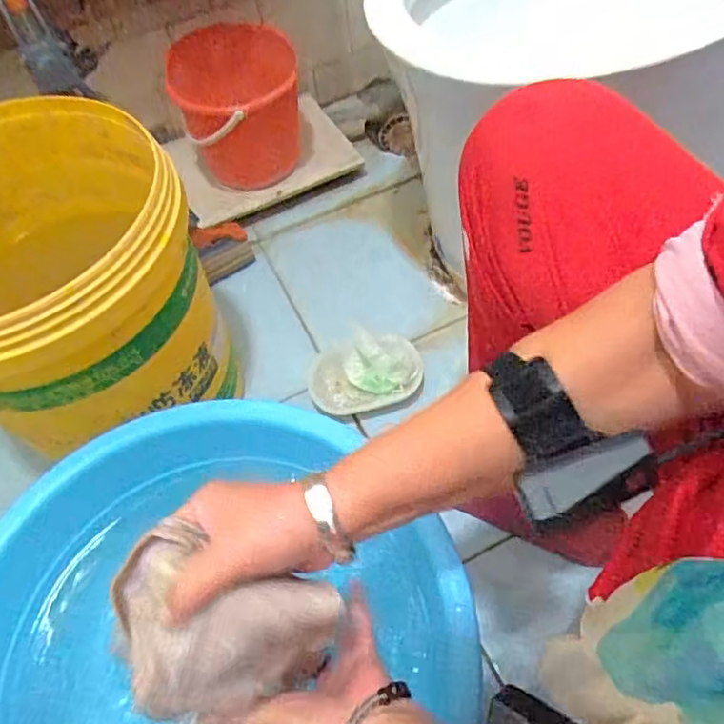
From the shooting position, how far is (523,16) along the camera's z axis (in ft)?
2.42

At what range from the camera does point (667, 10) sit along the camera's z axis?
2.447ft

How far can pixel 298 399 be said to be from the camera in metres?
0.80

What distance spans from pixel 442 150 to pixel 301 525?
1.698 ft

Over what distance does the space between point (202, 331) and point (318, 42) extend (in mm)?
678

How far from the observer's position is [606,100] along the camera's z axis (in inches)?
15.34

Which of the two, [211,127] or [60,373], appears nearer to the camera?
[60,373]

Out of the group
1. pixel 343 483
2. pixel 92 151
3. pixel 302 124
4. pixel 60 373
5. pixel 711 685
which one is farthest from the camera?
pixel 302 124

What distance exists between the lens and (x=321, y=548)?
33.2 centimetres

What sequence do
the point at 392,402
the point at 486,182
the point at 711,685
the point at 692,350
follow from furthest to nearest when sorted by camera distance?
1. the point at 392,402
2. the point at 486,182
3. the point at 692,350
4. the point at 711,685

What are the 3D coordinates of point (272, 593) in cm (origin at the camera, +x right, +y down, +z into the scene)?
(-5.0, 13.0, 33.8)

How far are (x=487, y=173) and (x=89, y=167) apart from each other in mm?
477

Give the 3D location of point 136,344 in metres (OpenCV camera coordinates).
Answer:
(-0.211, -0.017, 0.567)

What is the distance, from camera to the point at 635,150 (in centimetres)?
38.8

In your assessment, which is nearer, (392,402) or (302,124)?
(392,402)

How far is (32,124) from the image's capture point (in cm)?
62.9

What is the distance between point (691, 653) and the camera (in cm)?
24.4

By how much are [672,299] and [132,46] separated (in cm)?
91.6

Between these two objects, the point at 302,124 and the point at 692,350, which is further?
the point at 302,124

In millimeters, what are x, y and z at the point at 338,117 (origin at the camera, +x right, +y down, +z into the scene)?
(-42, -443, 1095)

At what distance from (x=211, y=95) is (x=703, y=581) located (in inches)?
37.25

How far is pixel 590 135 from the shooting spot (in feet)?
1.29

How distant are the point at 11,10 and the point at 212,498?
0.61 m
